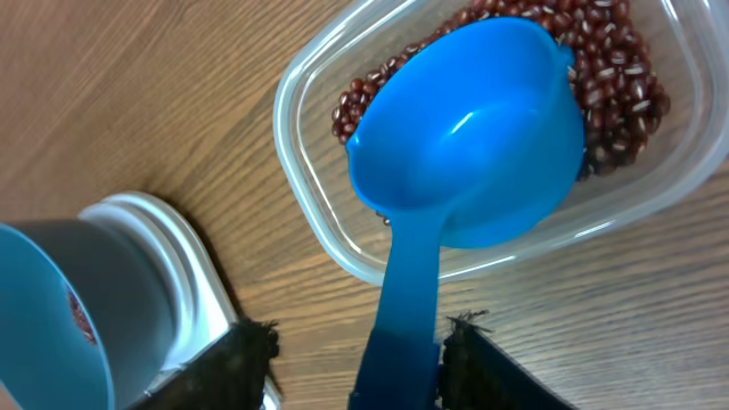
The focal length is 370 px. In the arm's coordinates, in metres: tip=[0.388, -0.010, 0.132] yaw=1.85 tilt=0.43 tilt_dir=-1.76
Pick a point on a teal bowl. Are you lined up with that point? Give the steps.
Teal bowl: pixel (64, 256)
Where the gripper would land: (452, 210)
Gap right in the image ≈ -0.215 m
Gap up in the image ≈ -0.028 m
Image right, in the arm's axes = (cos(yaw), sin(yaw)) = (cos(1.85), sin(1.85)) = (-0.276, 0.961)
Image up, in the arm's axes = (-sin(yaw), cos(yaw)) = (-0.961, -0.276)
Move = gap right × image right + gap up × image up = -0.215 × (-0.276, 0.961) + (-0.028) × (-0.961, -0.276) = (0.086, -0.199) m
Goal = tip + move = (0.388, -0.010) + (0.086, -0.199) = (0.474, -0.209) m
Distance to move = √(0.086² + (-0.199)²) = 0.217 m
Lined up (within 0.02 m)? 0.217 ≥ 0.02, so no
